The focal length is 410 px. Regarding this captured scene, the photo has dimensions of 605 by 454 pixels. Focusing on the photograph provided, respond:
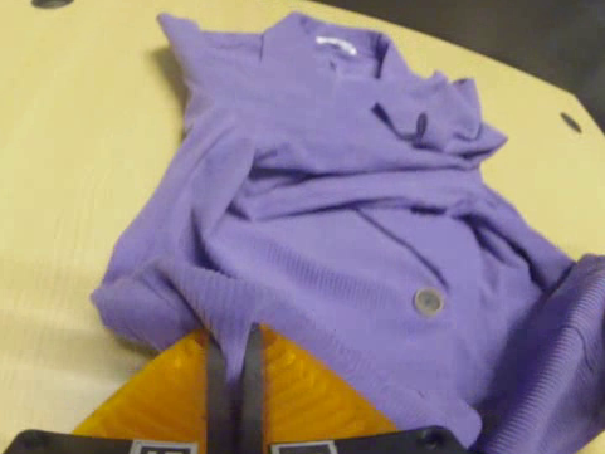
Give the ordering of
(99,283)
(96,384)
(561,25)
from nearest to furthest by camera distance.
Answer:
1. (96,384)
2. (99,283)
3. (561,25)

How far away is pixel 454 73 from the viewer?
576mm

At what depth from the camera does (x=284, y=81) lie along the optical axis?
0.350 meters

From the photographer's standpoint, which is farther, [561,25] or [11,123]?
[561,25]

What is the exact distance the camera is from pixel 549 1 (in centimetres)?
54.3

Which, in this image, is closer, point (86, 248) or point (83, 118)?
point (86, 248)

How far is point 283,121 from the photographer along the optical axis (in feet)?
0.986

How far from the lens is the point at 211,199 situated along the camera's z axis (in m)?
0.245

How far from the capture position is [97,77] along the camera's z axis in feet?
1.046

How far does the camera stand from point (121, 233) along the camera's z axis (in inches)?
8.93

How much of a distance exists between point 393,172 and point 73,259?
24.7cm

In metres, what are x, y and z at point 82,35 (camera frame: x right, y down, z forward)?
(-0.242, -0.239, 0.352)

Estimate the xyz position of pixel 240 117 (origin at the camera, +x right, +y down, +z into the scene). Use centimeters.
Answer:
(-4.5, -9.2, 28.5)

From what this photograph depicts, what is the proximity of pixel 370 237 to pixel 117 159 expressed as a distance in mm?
200

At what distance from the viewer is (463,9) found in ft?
1.902

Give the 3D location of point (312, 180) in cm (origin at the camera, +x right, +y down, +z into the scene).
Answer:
(0.8, -3.8, 29.2)

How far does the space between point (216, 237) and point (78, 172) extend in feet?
0.396

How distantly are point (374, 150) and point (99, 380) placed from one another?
266 mm

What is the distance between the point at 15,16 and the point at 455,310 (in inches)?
23.37

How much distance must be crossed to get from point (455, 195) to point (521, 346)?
15.2 centimetres

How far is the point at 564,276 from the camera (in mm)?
304

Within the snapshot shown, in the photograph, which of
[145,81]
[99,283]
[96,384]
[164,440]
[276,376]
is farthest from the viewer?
[145,81]

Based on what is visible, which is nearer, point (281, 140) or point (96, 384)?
point (96, 384)
